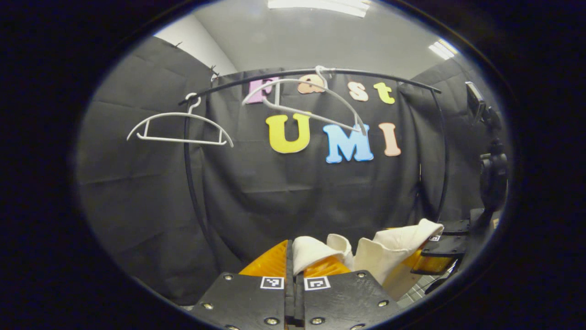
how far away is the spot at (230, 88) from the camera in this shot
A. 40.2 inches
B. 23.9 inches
A.
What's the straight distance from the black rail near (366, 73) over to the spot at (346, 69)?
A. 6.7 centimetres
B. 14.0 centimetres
A.
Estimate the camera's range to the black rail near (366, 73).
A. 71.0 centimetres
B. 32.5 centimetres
B.
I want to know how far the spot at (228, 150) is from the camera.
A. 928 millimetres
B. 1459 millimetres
A.
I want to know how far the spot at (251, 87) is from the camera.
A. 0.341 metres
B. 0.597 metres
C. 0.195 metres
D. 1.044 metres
D.
